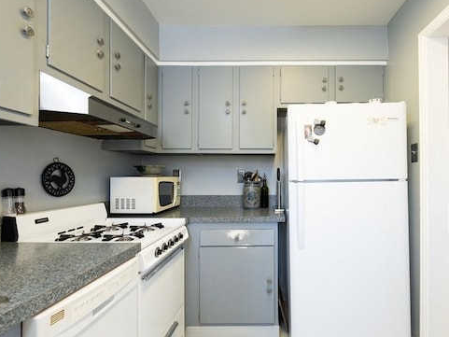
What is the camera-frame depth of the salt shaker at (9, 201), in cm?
126.8
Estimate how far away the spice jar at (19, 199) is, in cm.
130.4
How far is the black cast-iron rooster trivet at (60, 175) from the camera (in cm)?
157.6
